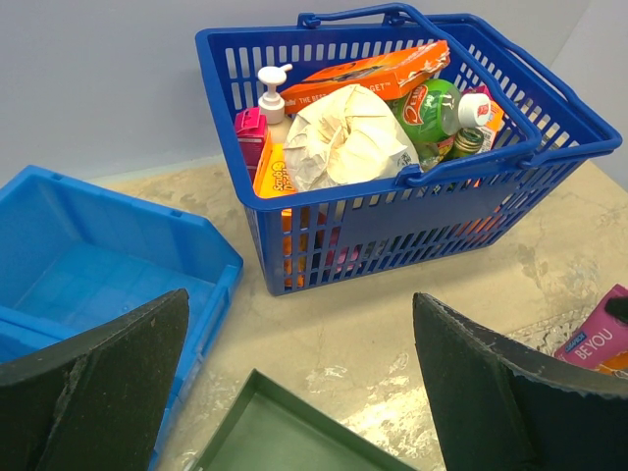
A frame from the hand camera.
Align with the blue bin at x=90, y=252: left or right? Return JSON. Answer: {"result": "left"}
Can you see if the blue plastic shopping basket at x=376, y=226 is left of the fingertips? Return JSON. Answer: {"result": false}
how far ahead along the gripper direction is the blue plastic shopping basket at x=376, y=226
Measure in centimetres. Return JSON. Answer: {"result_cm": 18}
